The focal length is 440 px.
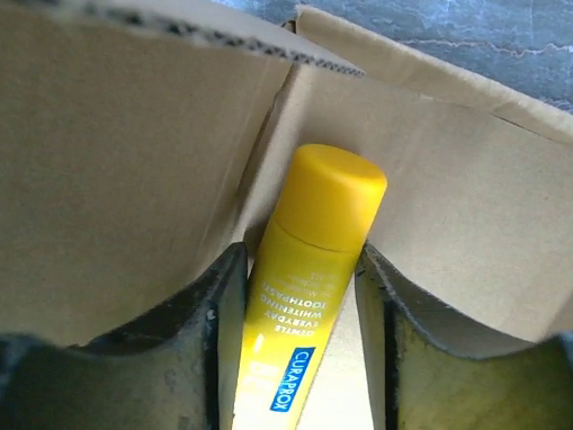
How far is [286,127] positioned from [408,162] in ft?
0.136

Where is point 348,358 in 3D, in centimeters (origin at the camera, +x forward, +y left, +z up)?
(17.4, -2.5, -5.6)

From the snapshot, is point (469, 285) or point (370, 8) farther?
point (469, 285)

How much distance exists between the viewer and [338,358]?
0.572 ft

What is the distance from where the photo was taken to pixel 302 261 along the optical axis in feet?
0.422

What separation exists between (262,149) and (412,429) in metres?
0.097

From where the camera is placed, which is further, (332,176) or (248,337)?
(248,337)

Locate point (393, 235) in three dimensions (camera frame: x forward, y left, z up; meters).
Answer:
(0.153, -0.038, -0.007)

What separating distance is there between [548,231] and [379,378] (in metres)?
0.091

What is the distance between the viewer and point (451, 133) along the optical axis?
138mm

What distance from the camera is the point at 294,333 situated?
0.450ft

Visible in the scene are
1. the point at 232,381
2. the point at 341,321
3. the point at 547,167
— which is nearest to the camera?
the point at 232,381

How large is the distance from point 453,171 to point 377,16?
0.181 feet

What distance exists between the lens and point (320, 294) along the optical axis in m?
0.133

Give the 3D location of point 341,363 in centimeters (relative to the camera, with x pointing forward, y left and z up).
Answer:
(17.5, -2.2, -5.9)

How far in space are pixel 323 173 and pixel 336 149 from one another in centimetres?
1.8

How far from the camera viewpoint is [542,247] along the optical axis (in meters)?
0.149

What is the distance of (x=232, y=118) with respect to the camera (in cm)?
14.2

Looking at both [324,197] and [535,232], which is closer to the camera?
[324,197]

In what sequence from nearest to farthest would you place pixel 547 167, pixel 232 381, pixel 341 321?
pixel 232 381
pixel 547 167
pixel 341 321

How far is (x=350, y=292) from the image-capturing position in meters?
0.162

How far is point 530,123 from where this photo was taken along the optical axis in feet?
0.441

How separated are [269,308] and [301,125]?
5.9cm
